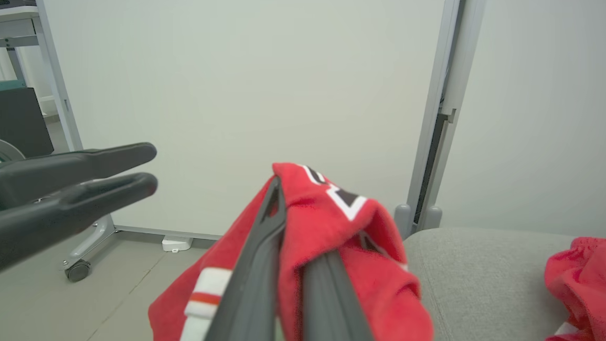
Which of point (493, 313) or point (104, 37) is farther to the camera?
point (104, 37)

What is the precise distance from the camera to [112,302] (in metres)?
0.669

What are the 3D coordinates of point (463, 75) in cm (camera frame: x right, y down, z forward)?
(35.4, -21.0, 57.6)

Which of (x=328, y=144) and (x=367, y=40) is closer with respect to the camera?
(x=367, y=40)

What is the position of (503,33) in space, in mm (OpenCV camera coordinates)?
(414, -284, 530)

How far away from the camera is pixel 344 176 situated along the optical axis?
2.310ft

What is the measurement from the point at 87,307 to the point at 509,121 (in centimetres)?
117.5

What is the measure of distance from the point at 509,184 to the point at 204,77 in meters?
0.821

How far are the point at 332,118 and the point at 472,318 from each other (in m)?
0.479

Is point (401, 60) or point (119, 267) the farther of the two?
point (119, 267)

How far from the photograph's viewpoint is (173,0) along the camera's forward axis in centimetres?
56.9

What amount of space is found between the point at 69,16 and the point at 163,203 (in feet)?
1.850

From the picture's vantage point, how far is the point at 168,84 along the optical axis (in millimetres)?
649

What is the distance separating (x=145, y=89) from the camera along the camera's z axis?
0.662 meters

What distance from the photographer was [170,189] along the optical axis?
30.77 inches

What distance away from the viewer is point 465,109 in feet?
1.980

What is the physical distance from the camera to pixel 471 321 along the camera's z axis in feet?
0.923

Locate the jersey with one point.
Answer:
(357, 230)
